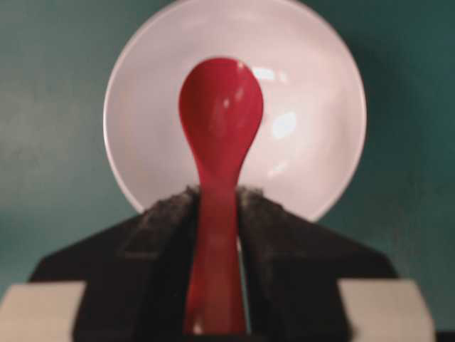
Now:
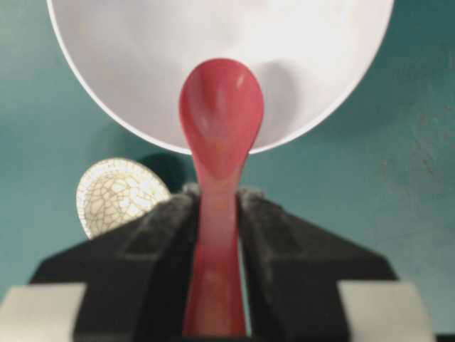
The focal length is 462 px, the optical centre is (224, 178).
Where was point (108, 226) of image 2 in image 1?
hidden
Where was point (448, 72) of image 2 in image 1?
[405, 210]
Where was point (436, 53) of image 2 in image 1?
[395, 195]
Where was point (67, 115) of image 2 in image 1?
[93, 224]
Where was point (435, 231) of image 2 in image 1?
out of view
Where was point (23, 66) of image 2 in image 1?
[64, 182]
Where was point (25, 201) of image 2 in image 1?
hidden
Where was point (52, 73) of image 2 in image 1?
[88, 190]
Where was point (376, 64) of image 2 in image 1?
[349, 200]
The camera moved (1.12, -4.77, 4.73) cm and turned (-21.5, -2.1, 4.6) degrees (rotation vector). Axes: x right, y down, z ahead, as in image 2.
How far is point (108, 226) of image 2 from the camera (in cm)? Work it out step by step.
Same point in image 1: hidden, so can't triangulate
Depth ≈ 29.6 cm
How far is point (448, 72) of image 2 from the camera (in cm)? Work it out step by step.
Same point in image 1: (405, 210)
Lens distortion: small
Corrected for the turn = (405, 210) rotated by (21.5, 2.1, -4.6) degrees = (430, 14)
Shift in y = 14 − 72 = -58 px
Pixels from centre = 14 − 178 = -164 px
Depth = (focal length × move down − pixels from centre × move ahead) / shift = (462 × (-4.77) − (-164) × 4.73) / (-58) = (-2203.74 − (-775.72)) / (-58) = -1428.02 / (-58) = 24.6 cm
